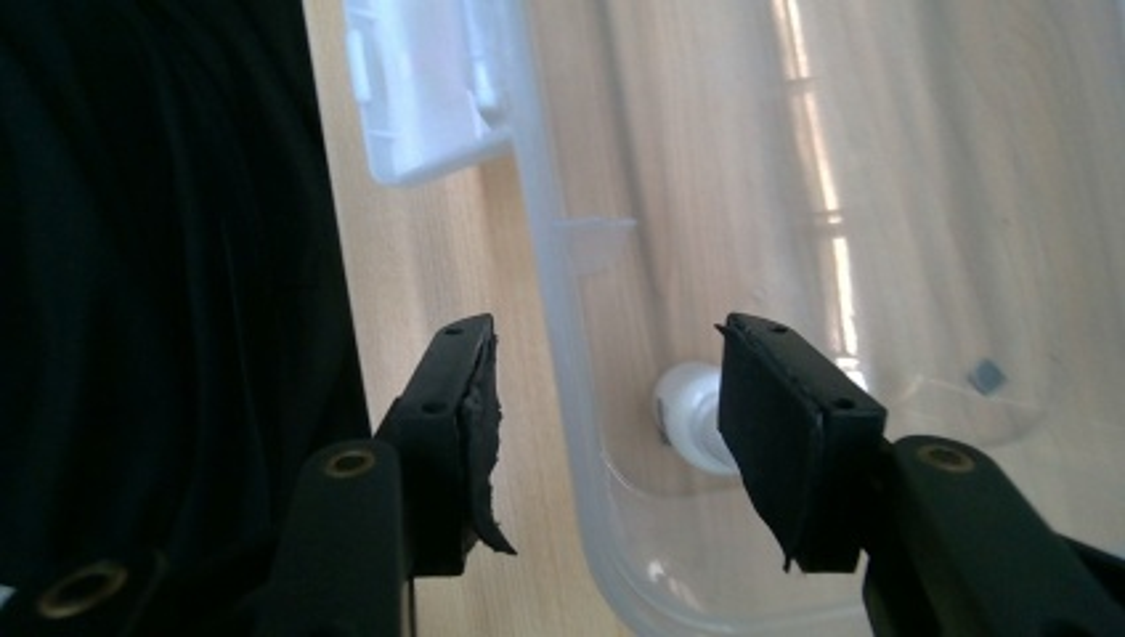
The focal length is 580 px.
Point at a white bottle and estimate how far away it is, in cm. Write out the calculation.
Pixel: (691, 420)
Opposite edges: (684, 365), (701, 467)
Size in pixels = √((701 − 684)² + (467 − 365)²) = 103 px
Actual size ≈ 3.8 cm
Depth = focal length × actual size / size in pixels = 580 × 3.8 / 103 = 21.4 cm
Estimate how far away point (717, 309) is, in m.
0.222
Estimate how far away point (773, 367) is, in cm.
8.0
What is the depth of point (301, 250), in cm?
27.1
